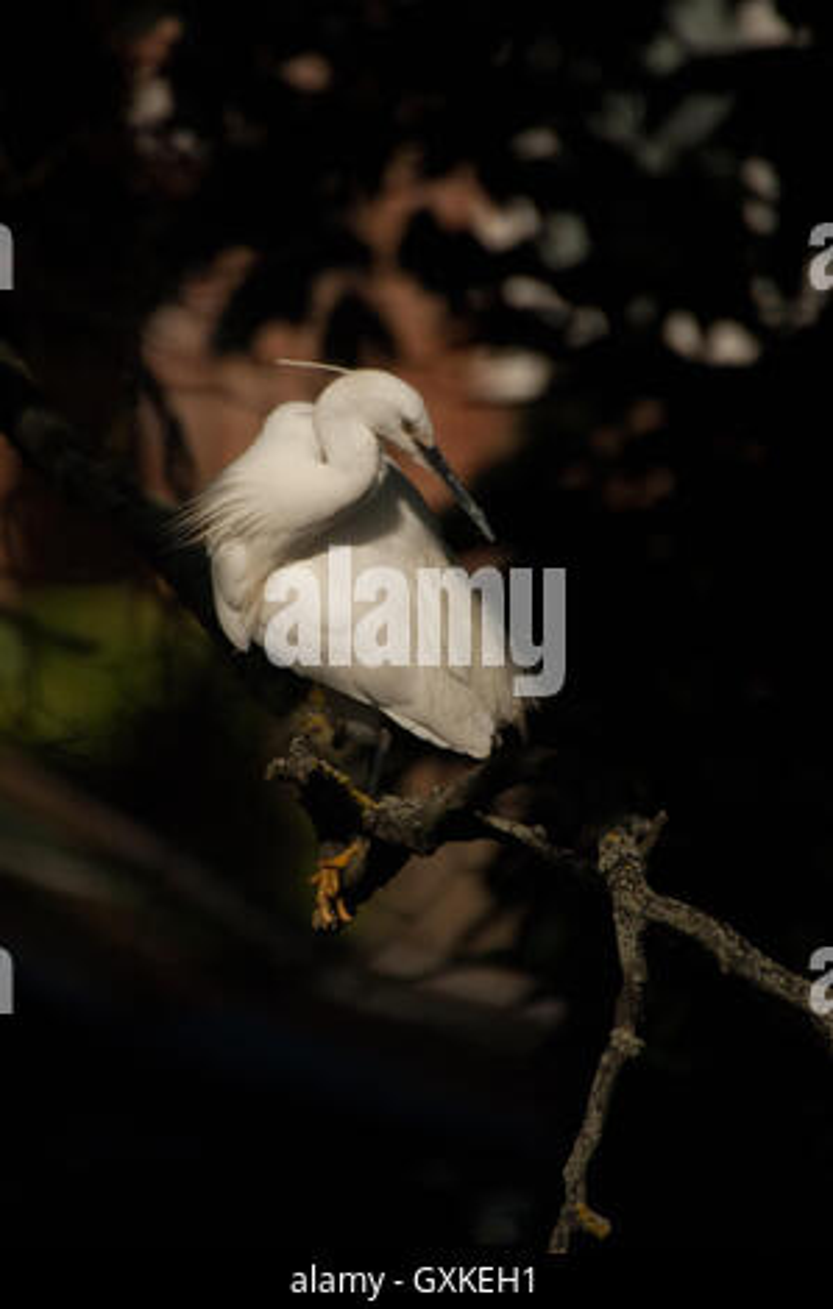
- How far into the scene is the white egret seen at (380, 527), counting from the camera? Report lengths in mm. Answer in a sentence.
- The white egret seen at (380, 527) sits 1657 mm from the camera.
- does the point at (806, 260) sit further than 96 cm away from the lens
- yes
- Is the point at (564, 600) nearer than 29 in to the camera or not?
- no
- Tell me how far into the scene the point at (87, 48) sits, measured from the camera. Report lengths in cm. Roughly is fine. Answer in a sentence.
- The camera is separated from the point at (87, 48) by 182 cm.
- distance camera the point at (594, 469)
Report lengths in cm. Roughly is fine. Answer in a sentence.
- The point at (594, 469) is at a depth of 151 cm.
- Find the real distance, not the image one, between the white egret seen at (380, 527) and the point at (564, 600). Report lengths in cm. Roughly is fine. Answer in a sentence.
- Going straight from the white egret seen at (380, 527) to the point at (564, 600) covers 21 cm.
